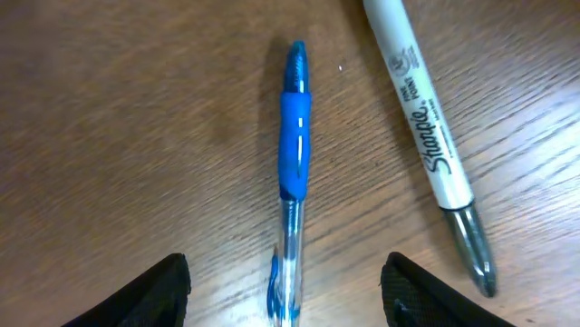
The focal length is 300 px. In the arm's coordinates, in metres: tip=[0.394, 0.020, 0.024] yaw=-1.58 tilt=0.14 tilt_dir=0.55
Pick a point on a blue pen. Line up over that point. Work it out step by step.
Blue pen: at (285, 286)
Where the gripper would land: (292, 226)
Gap right in the picture ≈ -0.004 m
Gap up in the picture ≈ -0.032 m
Picture right, in the arm's axes = (cos(yaw), sin(yaw)) = (cos(-1.58), sin(-1.58)) = (-0.009, -1.000)
Picture up, in the arm's axes = (-sin(yaw), cos(yaw)) = (1.000, -0.009)
Move = gap right · picture right + gap up · picture up = -0.004 · (-0.009, -1.000) + (-0.032) · (1.000, -0.009) = (-0.032, 0.004) m
Goal = tip + move = (0.394, 0.020) + (-0.032, 0.004) = (0.362, 0.024) m
Distance to move = √((-0.032)² + 0.004²) = 0.032 m
Lined up to begin with (within 0.02 m)? 0.032 ≥ 0.02, so no
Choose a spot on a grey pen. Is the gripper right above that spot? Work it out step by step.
Grey pen: at (459, 205)
Where the gripper would land: (292, 226)
Gap right in the picture ≈ 0.063 m
Gap up in the picture ≈ 0.014 m
Picture right, in the arm's axes = (cos(yaw), sin(yaw)) = (cos(-1.58), sin(-1.58)) = (-0.009, -1.000)
Picture up, in the arm's axes = (-sin(yaw), cos(yaw)) = (1.000, -0.009)
Move = gap right · picture right + gap up · picture up = 0.063 · (-0.009, -1.000) + 0.014 · (1.000, -0.009) = (0.013, -0.063) m
Goal = tip + move = (0.394, 0.020) + (0.013, -0.063) = (0.407, -0.043) m
Distance to move = √(0.013² + (-0.063)²) = 0.064 m
Lined up (within 0.02 m)? 0.064 ≥ 0.02, so no
